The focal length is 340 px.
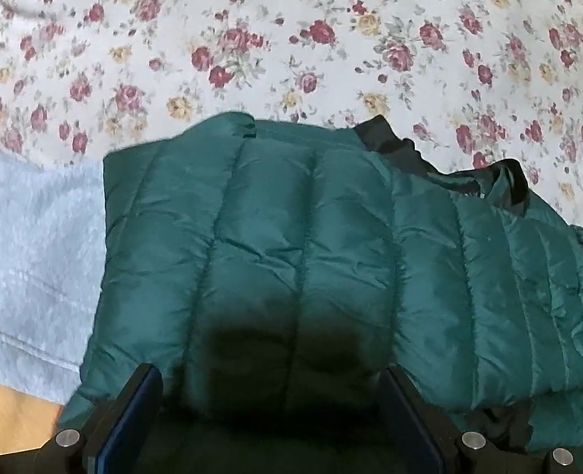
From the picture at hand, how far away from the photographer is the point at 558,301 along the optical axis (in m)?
0.20

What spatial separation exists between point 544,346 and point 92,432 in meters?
0.24

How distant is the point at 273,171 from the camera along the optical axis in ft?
0.65

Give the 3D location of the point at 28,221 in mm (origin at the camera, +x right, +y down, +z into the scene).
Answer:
(-208, -21, 215)

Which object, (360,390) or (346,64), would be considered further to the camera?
(346,64)

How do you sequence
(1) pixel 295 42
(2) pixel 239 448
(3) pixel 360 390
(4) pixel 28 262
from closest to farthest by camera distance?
1. (2) pixel 239 448
2. (3) pixel 360 390
3. (4) pixel 28 262
4. (1) pixel 295 42

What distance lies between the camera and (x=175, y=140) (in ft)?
0.70

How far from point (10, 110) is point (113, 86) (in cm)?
14.2

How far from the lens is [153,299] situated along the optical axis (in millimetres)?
146

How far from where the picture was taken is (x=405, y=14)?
0.28m

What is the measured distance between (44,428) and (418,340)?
0.20 meters

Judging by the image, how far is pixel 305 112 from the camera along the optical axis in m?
0.29

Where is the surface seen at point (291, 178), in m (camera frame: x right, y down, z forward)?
(0.000, -0.034, 0.195)

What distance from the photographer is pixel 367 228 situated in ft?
0.61

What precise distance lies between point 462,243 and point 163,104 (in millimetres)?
271

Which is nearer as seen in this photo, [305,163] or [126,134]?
[305,163]

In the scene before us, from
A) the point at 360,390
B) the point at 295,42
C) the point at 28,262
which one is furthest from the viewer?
the point at 295,42

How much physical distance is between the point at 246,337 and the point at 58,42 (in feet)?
1.32

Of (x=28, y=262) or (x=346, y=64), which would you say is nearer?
(x=28, y=262)

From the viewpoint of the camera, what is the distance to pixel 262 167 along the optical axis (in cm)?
19.8

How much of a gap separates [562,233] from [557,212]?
0.07m

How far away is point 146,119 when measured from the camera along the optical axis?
0.28 metres

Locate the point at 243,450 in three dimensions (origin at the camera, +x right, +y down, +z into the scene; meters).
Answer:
(-0.019, 0.088, 0.122)
